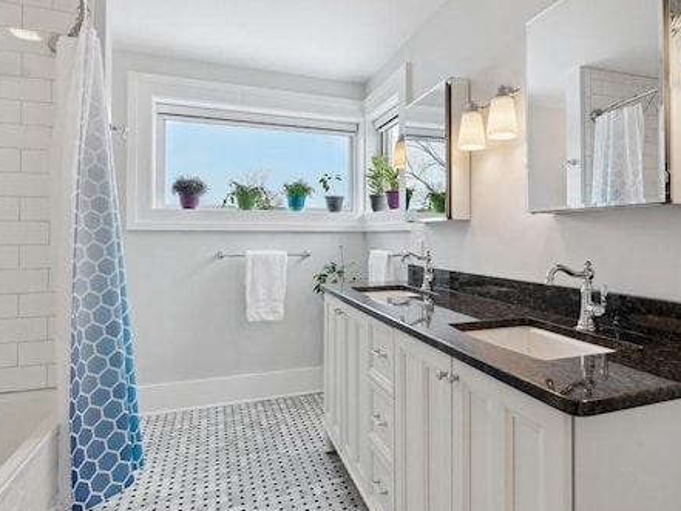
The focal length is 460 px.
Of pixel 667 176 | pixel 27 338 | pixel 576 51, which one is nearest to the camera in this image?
pixel 667 176

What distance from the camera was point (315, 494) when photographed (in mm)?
2043

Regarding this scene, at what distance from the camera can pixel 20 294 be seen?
2222mm

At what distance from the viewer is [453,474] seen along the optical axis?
1125 mm

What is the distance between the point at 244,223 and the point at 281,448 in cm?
148

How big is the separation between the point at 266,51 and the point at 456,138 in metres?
1.49

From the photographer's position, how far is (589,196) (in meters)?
1.28

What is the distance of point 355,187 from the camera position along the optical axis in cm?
359

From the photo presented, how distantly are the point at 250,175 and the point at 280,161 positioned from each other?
0.24 meters

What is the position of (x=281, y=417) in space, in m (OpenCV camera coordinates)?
(-0.35, 1.00, 2.97)

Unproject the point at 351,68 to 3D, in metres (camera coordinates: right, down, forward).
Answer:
(0.09, -1.29, 3.17)

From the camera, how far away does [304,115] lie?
337 cm

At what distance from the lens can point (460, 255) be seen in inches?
84.2

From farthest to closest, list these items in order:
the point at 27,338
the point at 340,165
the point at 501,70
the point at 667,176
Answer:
the point at 340,165 > the point at 27,338 > the point at 501,70 > the point at 667,176

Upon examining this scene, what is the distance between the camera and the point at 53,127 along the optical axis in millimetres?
2143

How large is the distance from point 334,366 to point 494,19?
1701 mm

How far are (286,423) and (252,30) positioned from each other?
7.53ft

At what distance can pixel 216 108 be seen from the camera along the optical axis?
3.29 m

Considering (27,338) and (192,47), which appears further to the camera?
(192,47)

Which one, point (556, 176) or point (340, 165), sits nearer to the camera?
point (556, 176)

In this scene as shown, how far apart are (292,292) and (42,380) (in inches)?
60.4

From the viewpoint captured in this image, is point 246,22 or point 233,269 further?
point 233,269

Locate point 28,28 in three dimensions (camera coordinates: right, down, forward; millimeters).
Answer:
(-1361, -1009, 2209)
